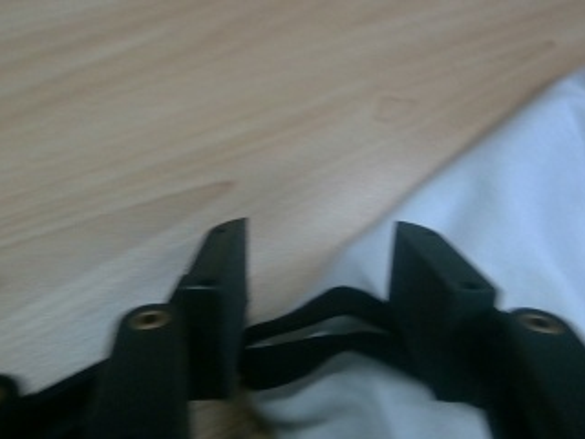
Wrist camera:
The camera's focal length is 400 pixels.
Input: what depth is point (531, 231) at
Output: Around 13.4 cm.
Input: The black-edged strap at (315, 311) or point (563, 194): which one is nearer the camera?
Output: Pretty sure it's the black-edged strap at (315, 311).
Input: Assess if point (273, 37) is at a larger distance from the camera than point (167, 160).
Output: Yes
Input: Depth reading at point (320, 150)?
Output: Roughly 14.4 cm from the viewpoint.
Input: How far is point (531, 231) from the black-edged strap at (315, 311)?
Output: Estimated: 8.6 cm.
